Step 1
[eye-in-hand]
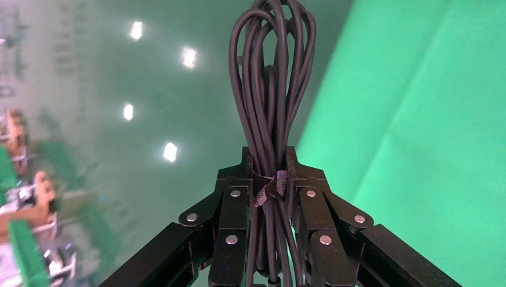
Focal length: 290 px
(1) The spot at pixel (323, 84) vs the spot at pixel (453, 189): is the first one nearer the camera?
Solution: No.
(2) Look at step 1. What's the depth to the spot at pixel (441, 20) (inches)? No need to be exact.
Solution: 12
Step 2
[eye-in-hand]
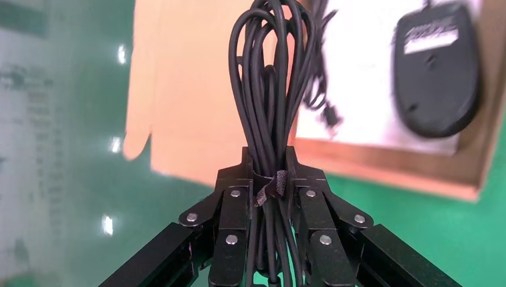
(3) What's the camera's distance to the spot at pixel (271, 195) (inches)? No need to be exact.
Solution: 6
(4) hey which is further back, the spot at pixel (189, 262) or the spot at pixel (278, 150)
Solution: spot at pixel (278, 150)
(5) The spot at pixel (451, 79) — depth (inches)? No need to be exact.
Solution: 8
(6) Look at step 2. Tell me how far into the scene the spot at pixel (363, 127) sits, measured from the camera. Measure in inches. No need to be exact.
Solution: 10
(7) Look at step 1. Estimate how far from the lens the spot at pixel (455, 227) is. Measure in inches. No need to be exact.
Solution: 13
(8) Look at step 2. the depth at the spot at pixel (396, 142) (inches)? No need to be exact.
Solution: 10
